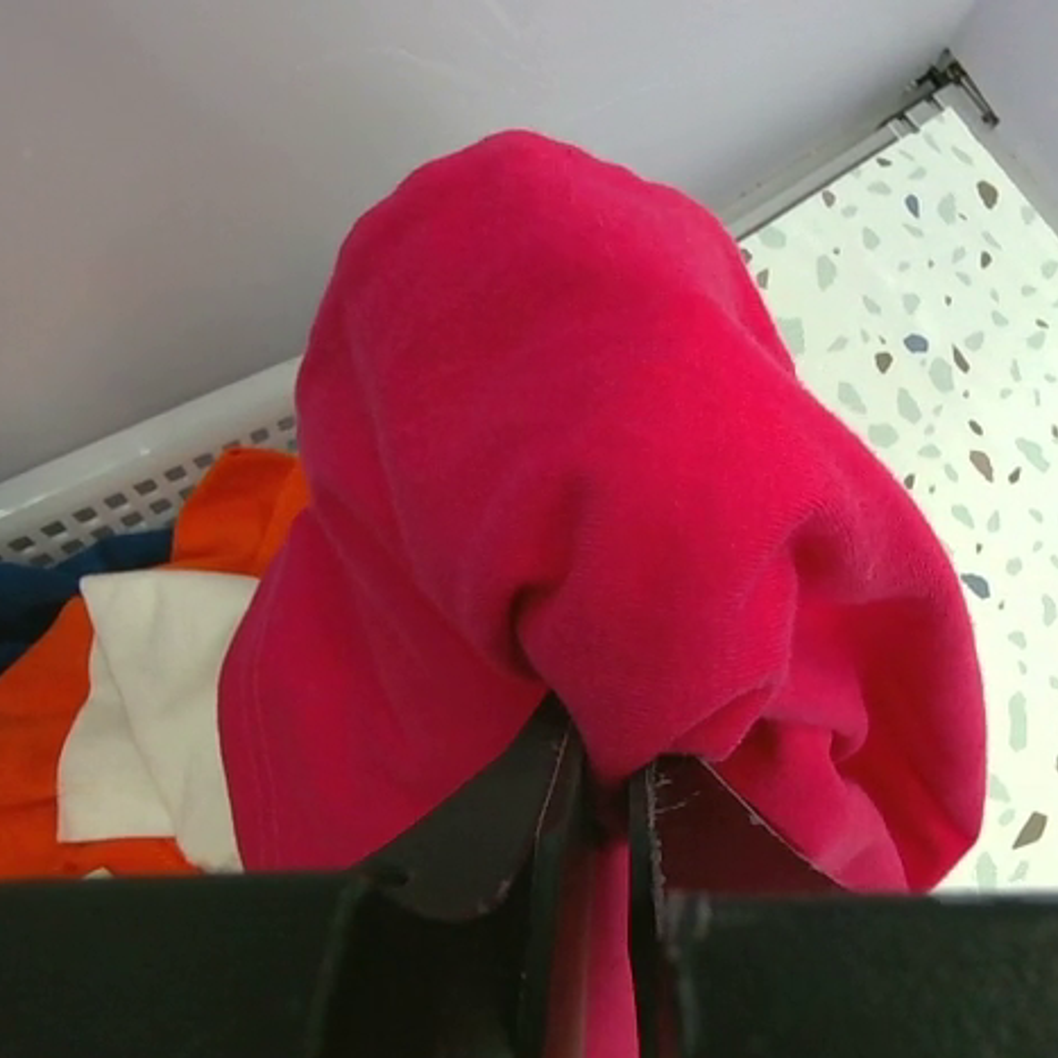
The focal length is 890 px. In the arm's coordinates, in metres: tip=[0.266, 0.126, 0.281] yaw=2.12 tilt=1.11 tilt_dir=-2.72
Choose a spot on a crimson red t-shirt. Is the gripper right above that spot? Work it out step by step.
Crimson red t-shirt: at (583, 476)
Where the gripper would land: (616, 696)
Offset right in the picture: about -0.013 m
Offset up in the picture: about 0.022 m
Picture right, in the arm's axes = (cos(yaw), sin(yaw)) = (cos(2.12), sin(2.12)) = (-0.522, 0.853)
Picture up, in the arm's axes = (-sin(yaw), cos(yaw)) = (-0.853, -0.522)
Move = offset right * picture right + offset up * picture up = -0.013 * (-0.522, 0.853) + 0.022 * (-0.853, -0.522) = (-0.012, -0.023) m
Target = tip + move = (0.266, 0.126) + (-0.012, -0.023) = (0.254, 0.103) m
Length of the move = sqrt((-0.012)^2 + (-0.023)^2) = 0.026 m
Lined up (within 0.02 m)? 0.026 >= 0.02, so no
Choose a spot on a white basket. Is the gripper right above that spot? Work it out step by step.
White basket: at (130, 476)
Where the gripper would land: (616, 696)
Offset right in the picture: about -0.133 m
Offset up in the picture: about 0.086 m
Picture right, in the arm's axes = (cos(yaw), sin(yaw)) = (cos(2.12), sin(2.12)) = (-0.522, 0.853)
Picture up, in the arm's axes = (-sin(yaw), cos(yaw)) = (-0.853, -0.522)
Move = offset right * picture right + offset up * picture up = -0.133 * (-0.522, 0.853) + 0.086 * (-0.853, -0.522) = (-0.004, -0.158) m
Target = tip + move = (0.266, 0.126) + (-0.004, -0.158) = (0.262, -0.032) m
Length of the move = sqrt((-0.004)^2 + (-0.158)^2) = 0.158 m
Lined up (within 0.02 m)? 0.158 >= 0.02, so no
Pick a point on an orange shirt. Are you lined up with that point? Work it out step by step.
Orange shirt: at (16, 748)
Where the gripper would land: (616, 696)
Offset right in the picture: about -0.157 m
Offset up in the picture: about -0.004 m
Picture right, in the arm's axes = (cos(yaw), sin(yaw)) = (cos(2.12), sin(2.12)) = (-0.522, 0.853)
Picture up, in the arm's axes = (-sin(yaw), cos(yaw)) = (-0.853, -0.522)
Move = offset right * picture right + offset up * picture up = -0.157 * (-0.522, 0.853) + (-0.004) * (-0.853, -0.522) = (0.085, -0.132) m
Target = tip + move = (0.266, 0.126) + (0.085, -0.132) = (0.351, -0.006) m
Length of the move = sqrt(0.085^2 + (-0.132)^2) = 0.157 m
Lined up (within 0.02 m)? 0.157 >= 0.02, so no
